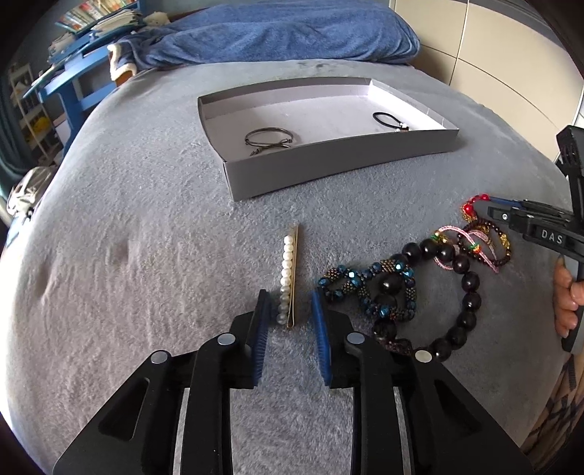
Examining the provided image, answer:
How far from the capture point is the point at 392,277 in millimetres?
119

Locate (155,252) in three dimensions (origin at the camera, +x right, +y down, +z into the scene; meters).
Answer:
(-0.096, 0.008, 0.137)

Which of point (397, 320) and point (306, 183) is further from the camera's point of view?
point (306, 183)

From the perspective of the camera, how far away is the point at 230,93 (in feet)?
0.809

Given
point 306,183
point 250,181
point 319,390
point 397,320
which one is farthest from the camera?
point 306,183

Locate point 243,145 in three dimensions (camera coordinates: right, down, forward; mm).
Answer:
(-50, -98, 212)

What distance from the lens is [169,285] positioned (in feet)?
0.403

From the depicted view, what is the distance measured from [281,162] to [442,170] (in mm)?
188

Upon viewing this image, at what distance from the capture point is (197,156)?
0.204 metres

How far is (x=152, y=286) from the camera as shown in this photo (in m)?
0.121

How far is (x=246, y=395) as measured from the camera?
0.291 feet

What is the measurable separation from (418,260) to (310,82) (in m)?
0.298

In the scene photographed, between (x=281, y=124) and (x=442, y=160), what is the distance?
0.202m

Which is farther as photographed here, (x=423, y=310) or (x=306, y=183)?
(x=306, y=183)

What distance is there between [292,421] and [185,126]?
1.076 ft

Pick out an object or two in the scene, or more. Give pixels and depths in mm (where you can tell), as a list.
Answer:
- pearl hair clip [288,278]: 127 mm
- thin wire bangle [268,139]
- grey bedspread [146,238]: 144 mm
- black hair tie [389,121]
- dark round-bead bracelet [464,278]

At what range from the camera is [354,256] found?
14.0cm

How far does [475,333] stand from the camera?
101mm
